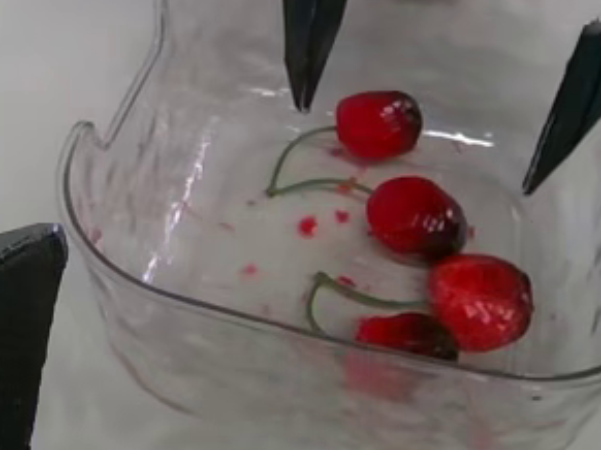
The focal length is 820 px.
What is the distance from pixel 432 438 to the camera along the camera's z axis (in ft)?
0.76

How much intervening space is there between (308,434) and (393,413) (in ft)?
0.08

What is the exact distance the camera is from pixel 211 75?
0.32m

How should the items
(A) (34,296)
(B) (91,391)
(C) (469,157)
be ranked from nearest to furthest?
(A) (34,296) → (B) (91,391) → (C) (469,157)

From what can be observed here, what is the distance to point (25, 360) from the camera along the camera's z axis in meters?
0.09

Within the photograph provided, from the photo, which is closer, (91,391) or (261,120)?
(91,391)

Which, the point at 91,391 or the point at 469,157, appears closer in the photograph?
the point at 91,391

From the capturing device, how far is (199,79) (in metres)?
0.31

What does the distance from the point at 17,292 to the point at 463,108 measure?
0.842 ft

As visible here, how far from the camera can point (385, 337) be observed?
0.789ft

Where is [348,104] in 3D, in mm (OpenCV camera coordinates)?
(17, -44, 293)

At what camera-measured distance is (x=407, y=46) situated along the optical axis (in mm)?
338

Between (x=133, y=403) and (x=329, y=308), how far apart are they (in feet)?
0.22

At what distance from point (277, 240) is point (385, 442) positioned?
0.247 ft

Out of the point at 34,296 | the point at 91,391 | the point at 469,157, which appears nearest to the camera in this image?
the point at 34,296

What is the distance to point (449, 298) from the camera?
0.25 metres

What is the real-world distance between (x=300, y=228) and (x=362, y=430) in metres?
0.07

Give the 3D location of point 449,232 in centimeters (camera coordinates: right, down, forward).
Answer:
(4.8, 0.2, 26.8)

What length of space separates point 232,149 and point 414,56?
0.09m

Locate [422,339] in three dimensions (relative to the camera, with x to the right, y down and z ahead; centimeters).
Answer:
(3.5, 3.3, 24.1)

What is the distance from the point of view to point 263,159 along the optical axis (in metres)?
0.29

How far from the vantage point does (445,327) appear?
0.25 m

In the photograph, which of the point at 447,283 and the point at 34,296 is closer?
the point at 34,296
